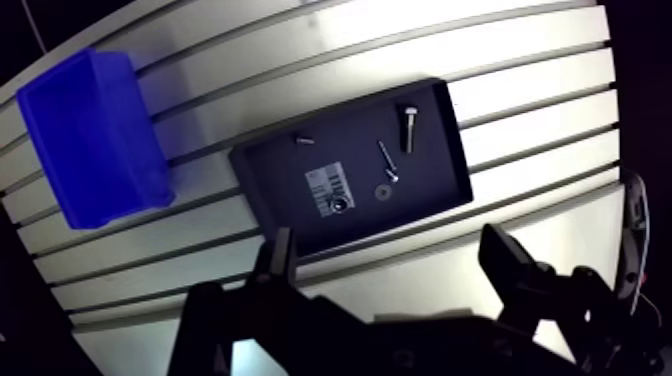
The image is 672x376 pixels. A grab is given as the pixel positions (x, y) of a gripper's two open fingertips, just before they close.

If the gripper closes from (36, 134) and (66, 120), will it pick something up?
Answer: Yes

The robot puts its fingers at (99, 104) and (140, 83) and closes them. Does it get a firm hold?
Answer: Yes

